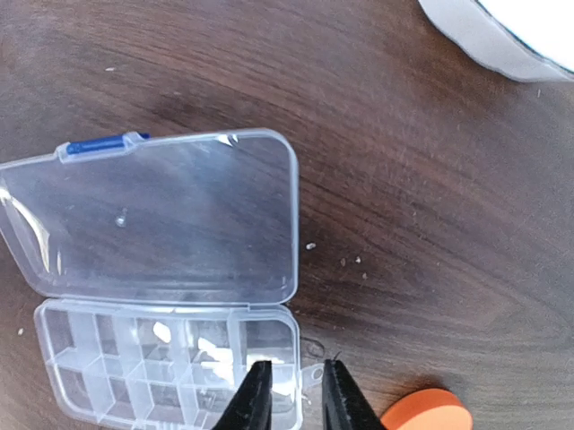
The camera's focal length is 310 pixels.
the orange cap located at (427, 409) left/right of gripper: right
